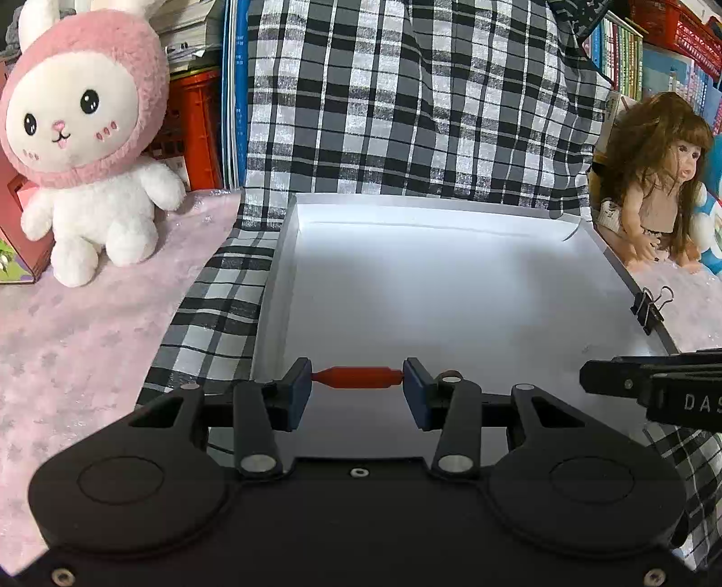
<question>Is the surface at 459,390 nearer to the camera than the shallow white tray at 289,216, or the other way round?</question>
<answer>the surface at 459,390</answer>
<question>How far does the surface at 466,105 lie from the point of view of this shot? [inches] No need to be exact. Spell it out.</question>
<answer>eleven inches</answer>
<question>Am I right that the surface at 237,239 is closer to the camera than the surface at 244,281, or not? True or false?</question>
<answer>false</answer>
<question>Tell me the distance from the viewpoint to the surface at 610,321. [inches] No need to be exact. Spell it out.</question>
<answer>nine inches</answer>
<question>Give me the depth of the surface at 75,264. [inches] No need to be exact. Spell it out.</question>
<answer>nine inches</answer>
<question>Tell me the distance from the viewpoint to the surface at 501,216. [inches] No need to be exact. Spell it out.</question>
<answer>twelve inches</answer>
